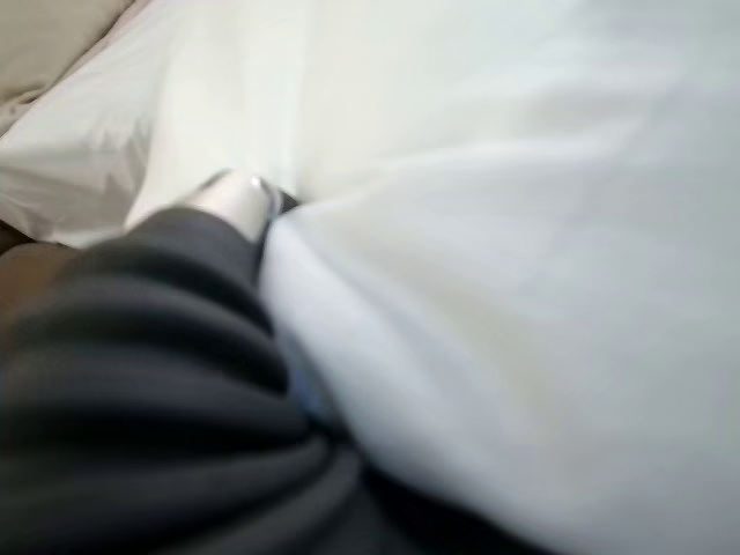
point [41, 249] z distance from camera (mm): 556
